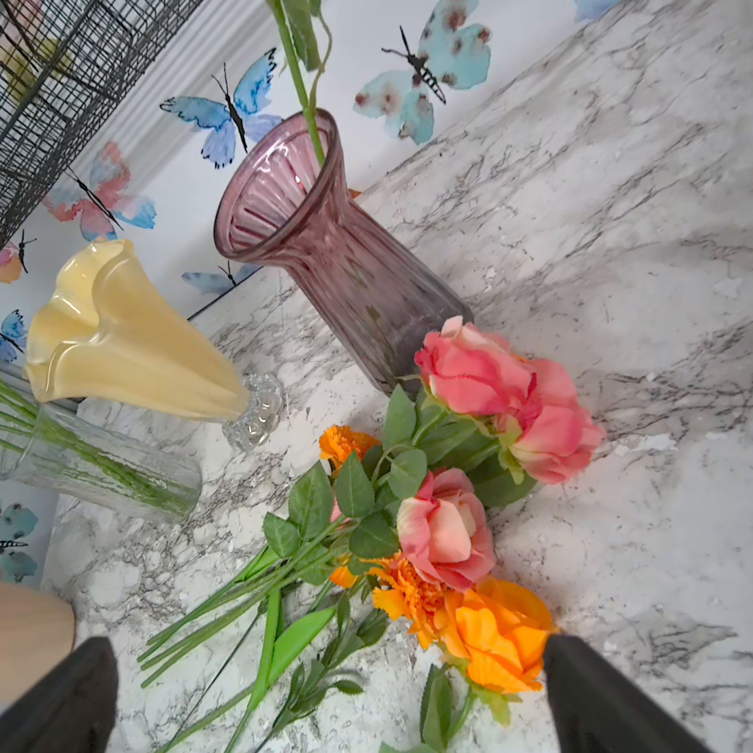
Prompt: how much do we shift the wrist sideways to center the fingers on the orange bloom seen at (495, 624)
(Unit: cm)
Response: Right: 9.8cm

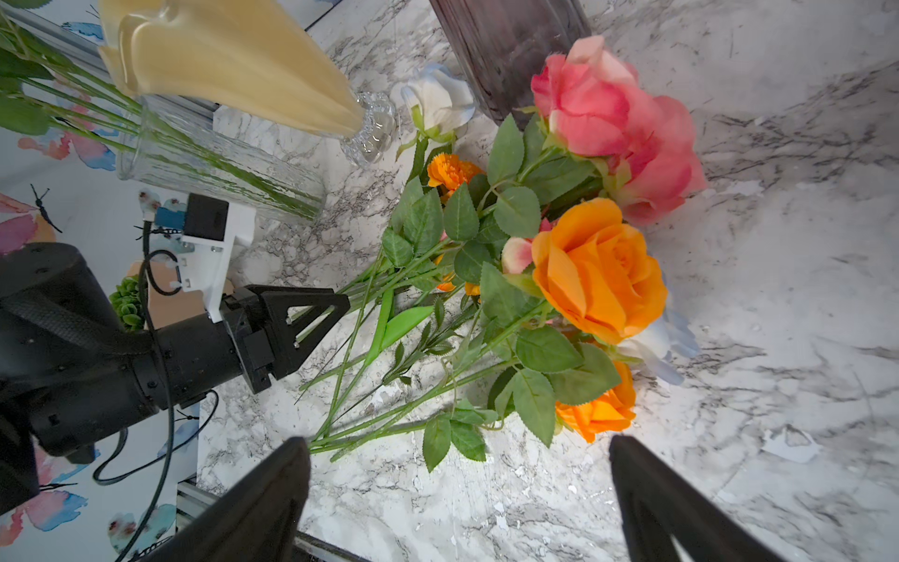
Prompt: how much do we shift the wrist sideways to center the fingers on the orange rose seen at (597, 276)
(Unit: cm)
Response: Right: 7.1cm

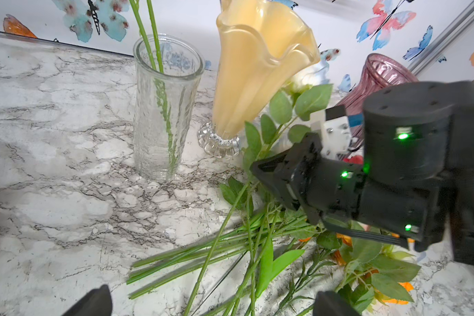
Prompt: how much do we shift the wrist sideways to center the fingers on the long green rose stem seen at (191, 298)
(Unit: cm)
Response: Left: 2.7cm

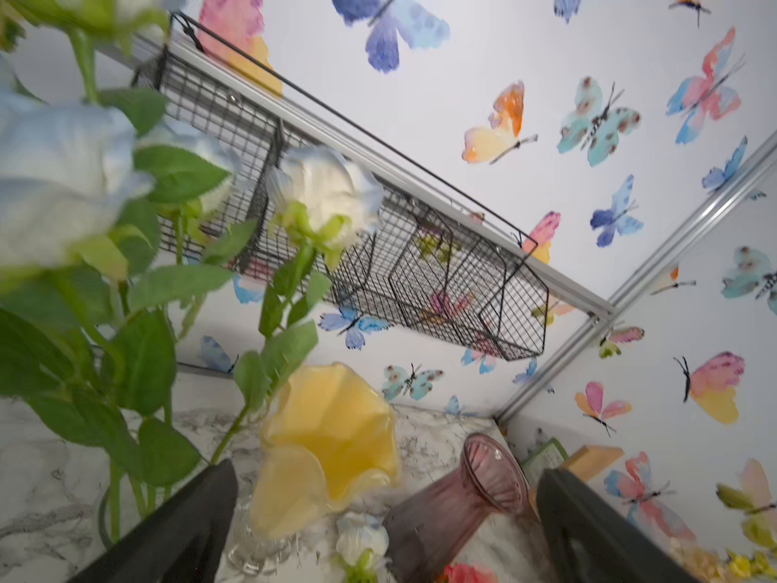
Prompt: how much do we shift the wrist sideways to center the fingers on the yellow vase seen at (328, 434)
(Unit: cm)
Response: Left: 6.3cm

